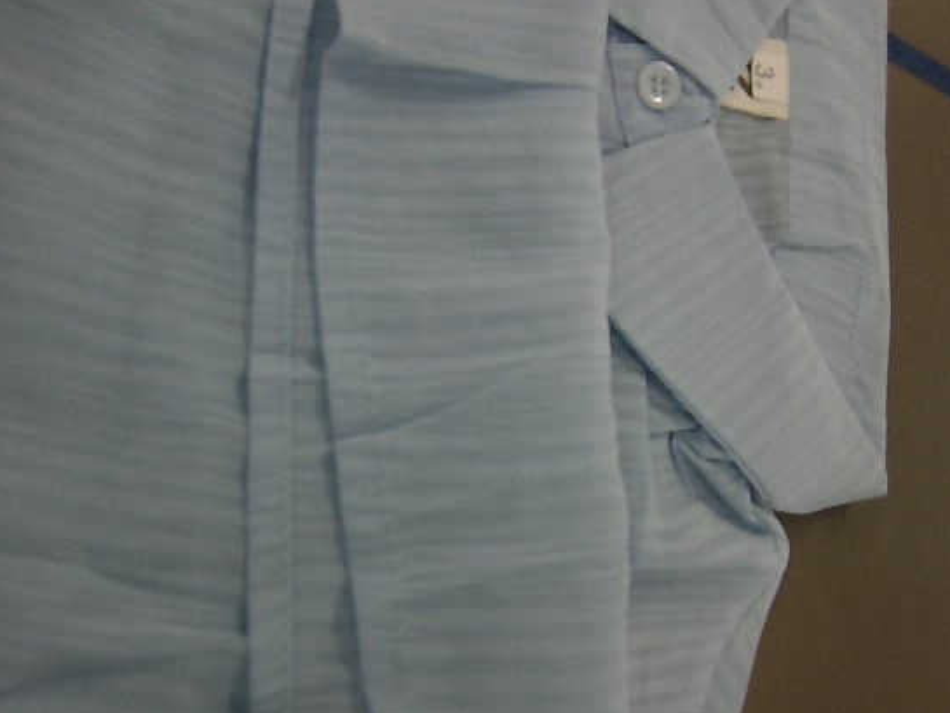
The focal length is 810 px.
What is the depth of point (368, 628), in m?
0.156
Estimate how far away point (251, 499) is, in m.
0.153
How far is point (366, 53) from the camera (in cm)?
17.0
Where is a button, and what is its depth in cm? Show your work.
Location: (656, 81)
Edges: (643, 67), (673, 103)
Size in pixels = √((673 - 643)² + (103 - 67)²) = 47 px
Physical size ≈ 1.2 cm
Depth = focal length × physical size / size in pixels = 810 × 1.2 / 47 = 20.7 cm
